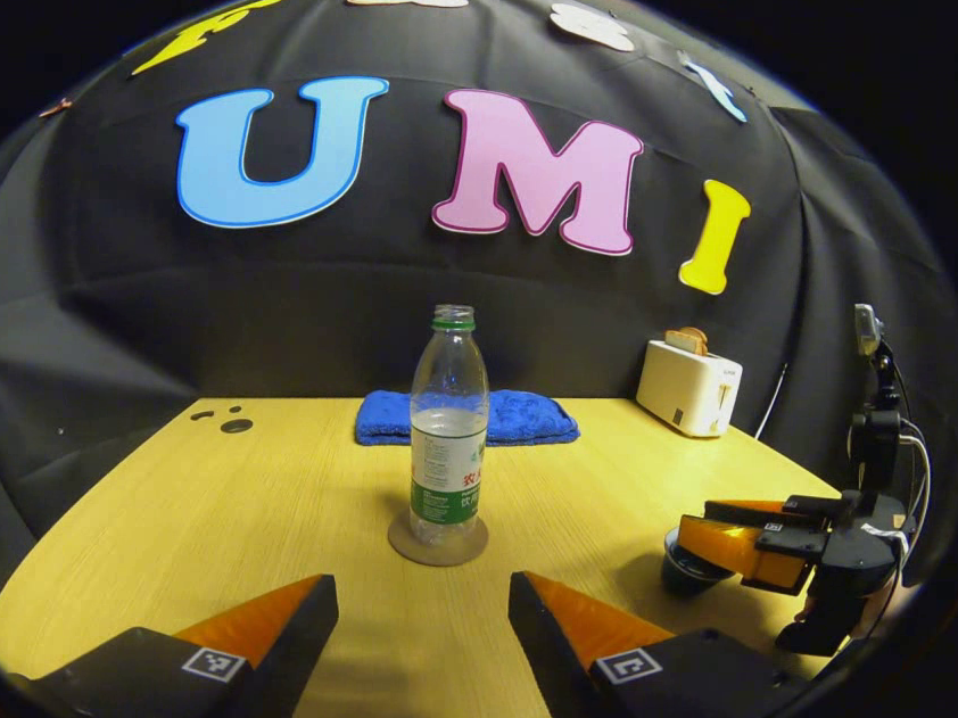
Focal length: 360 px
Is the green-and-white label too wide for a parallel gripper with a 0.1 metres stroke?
no
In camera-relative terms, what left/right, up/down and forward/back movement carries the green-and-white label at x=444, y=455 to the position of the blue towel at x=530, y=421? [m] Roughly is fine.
right 0.15 metres / up 0.02 metres / forward 0.28 metres
